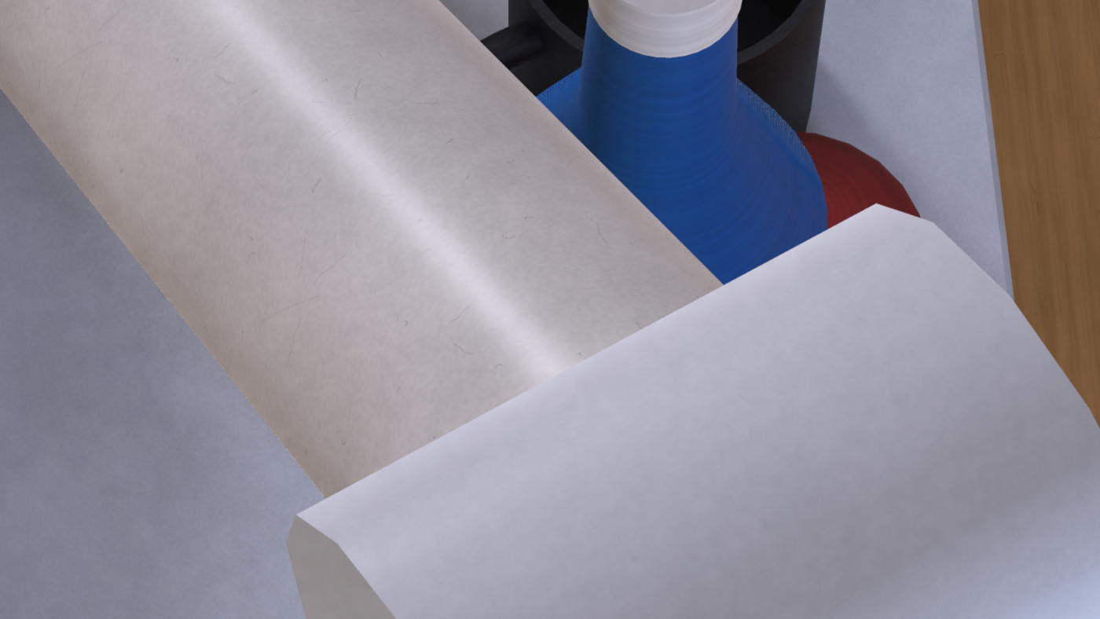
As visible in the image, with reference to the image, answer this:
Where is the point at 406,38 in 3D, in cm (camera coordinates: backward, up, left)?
(-60.8, 3.7, 1.9)

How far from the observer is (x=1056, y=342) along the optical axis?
1.829m

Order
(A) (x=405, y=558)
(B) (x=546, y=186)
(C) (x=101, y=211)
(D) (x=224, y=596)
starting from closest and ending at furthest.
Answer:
(A) (x=405, y=558), (B) (x=546, y=186), (C) (x=101, y=211), (D) (x=224, y=596)

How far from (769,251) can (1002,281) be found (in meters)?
0.238

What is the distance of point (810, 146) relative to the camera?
1.103 metres

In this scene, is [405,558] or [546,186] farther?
[546,186]

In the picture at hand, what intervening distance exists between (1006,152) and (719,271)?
96.0cm

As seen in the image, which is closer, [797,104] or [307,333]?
[307,333]

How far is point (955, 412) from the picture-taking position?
1.674 feet

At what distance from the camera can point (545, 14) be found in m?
1.096

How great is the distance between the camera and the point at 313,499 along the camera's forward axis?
1.126 m

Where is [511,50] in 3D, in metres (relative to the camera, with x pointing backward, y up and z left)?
(-1.102, 0.063, 0.009)

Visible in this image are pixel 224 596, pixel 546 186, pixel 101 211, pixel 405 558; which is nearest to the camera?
pixel 405 558

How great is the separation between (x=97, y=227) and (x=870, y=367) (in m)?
0.664

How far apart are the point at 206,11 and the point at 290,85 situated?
26 mm

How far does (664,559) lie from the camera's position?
19.77 inches

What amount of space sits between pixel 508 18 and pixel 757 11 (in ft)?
0.258

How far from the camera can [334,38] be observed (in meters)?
0.606

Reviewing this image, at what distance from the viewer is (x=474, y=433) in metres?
0.526

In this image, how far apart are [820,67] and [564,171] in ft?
1.995

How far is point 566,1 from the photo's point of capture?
3.885 ft

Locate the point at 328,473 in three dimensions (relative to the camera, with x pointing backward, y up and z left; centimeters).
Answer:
(-57.3, -2.1, 2.8)

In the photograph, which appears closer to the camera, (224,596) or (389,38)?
(389,38)
